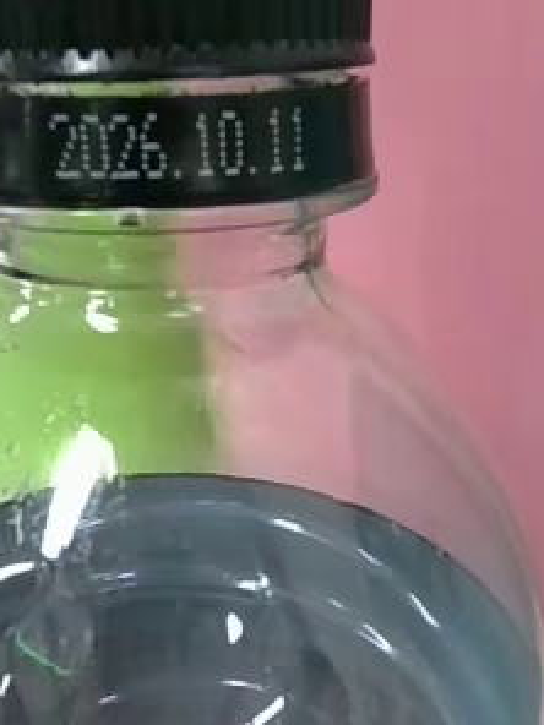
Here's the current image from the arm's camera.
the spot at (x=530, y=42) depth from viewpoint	5 inches
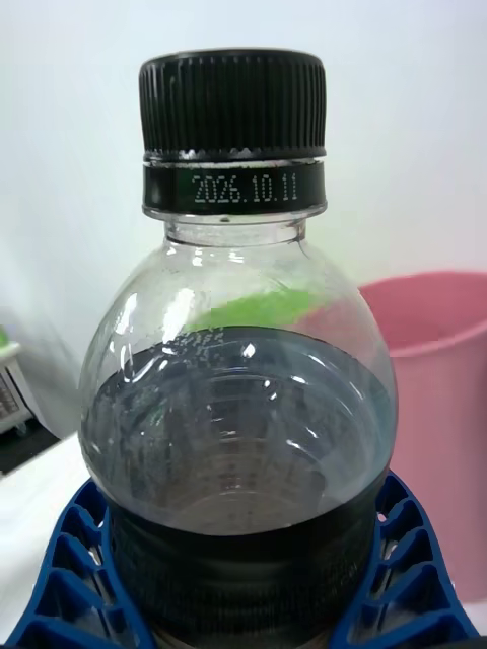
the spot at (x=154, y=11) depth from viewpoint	19 inches
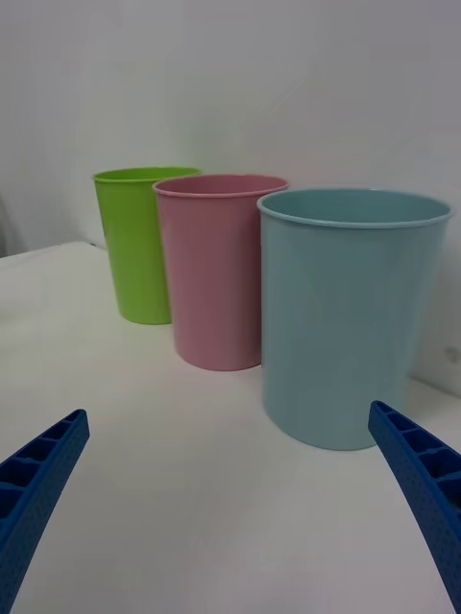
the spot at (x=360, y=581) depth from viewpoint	10 inches
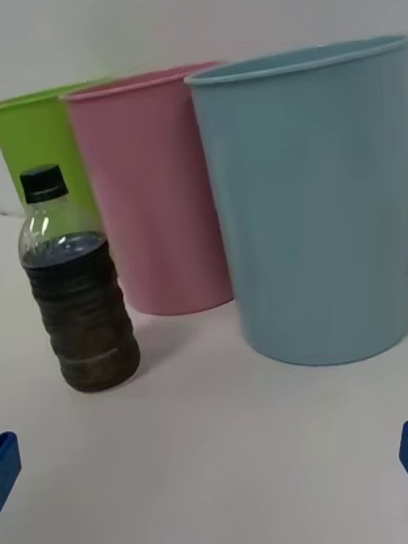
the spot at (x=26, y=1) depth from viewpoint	28 inches
